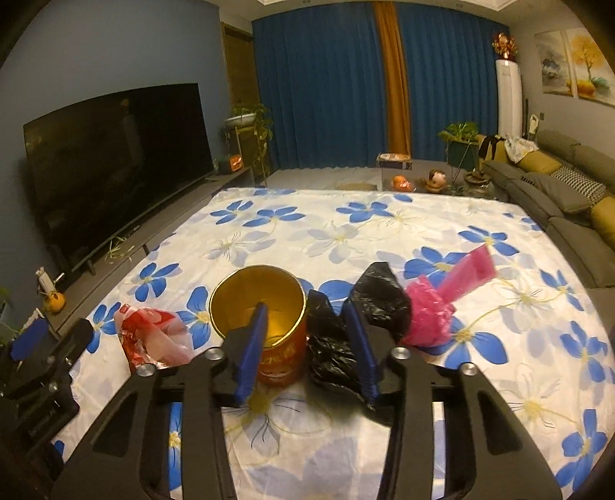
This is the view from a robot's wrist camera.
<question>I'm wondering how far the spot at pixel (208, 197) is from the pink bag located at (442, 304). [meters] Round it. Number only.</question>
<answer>1.6</answer>
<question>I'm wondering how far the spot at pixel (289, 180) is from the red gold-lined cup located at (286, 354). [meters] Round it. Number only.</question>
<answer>2.9</answer>
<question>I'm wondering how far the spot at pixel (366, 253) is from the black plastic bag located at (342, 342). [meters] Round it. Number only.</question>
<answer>0.2</answer>
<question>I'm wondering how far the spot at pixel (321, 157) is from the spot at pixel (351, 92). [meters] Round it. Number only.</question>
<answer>1.0</answer>
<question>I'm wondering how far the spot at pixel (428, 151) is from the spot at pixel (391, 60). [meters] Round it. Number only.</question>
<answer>1.3</answer>
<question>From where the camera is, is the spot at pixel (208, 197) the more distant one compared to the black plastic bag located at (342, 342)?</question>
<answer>Yep.</answer>
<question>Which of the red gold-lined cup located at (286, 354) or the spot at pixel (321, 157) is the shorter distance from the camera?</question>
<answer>red gold-lined cup located at (286, 354)</answer>
